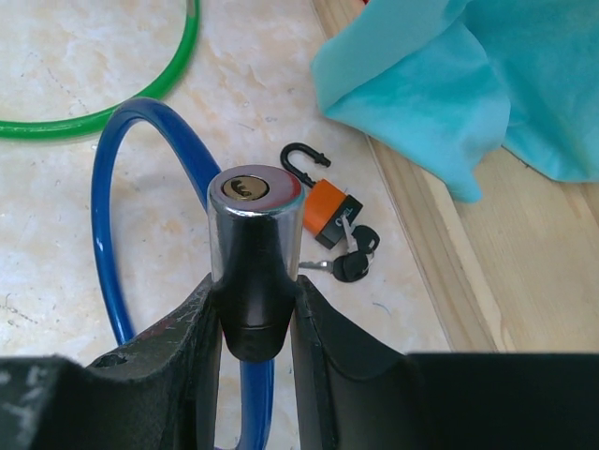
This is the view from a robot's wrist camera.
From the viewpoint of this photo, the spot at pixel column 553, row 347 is 38 centimeters away.
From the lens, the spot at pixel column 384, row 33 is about 25 centimeters away.
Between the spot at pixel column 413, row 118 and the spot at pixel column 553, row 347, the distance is 24 centimeters.
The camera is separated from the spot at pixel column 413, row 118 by 32 centimeters.
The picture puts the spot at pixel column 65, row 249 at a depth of 28 centimeters.
